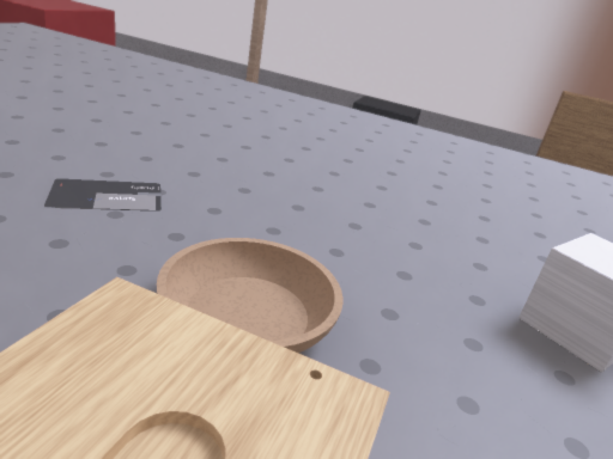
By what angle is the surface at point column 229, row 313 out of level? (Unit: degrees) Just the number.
0

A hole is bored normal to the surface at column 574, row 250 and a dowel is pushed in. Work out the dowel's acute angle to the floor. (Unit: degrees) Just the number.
90

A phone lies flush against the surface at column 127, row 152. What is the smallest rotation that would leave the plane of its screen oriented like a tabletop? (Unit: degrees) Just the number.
0

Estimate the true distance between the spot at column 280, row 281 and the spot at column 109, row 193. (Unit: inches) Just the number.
7.2

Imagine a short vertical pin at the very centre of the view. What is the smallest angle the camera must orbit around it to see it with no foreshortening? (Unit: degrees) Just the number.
27

